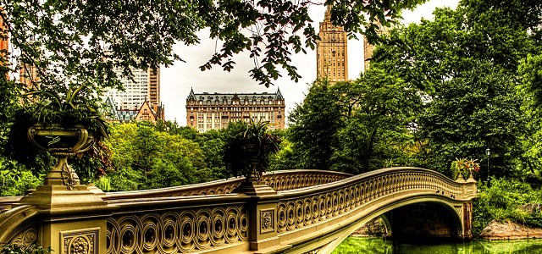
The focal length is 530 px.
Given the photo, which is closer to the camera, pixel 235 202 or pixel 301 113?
pixel 235 202

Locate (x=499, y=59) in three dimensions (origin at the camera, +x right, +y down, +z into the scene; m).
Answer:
(12.15, -3.59, 28.06)

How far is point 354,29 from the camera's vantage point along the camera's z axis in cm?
628

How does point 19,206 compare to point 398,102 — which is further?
point 398,102

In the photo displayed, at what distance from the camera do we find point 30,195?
406 centimetres

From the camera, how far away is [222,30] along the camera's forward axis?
6977mm

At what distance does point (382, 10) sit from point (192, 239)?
3.40 m

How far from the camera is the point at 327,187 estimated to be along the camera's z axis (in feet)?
33.2

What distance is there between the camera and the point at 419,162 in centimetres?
2777

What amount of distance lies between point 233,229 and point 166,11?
15.4ft

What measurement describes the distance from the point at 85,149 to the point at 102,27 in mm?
5544

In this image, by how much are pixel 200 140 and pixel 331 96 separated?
25.9 m

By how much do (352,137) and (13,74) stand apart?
17.3 m

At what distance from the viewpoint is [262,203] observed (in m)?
7.02

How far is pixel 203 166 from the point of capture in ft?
127

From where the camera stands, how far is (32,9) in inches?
360

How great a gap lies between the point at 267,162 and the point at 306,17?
77.2 inches

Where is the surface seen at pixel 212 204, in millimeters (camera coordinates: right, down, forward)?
(-665, 889, 6043)

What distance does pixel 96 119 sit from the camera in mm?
4367

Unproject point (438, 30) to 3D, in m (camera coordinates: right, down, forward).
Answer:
(9.10, -5.28, 28.67)

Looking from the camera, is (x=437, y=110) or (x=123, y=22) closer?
(x=123, y=22)

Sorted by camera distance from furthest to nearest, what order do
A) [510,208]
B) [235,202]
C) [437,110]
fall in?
[437,110], [510,208], [235,202]

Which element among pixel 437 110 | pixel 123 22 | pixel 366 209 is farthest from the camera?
pixel 437 110
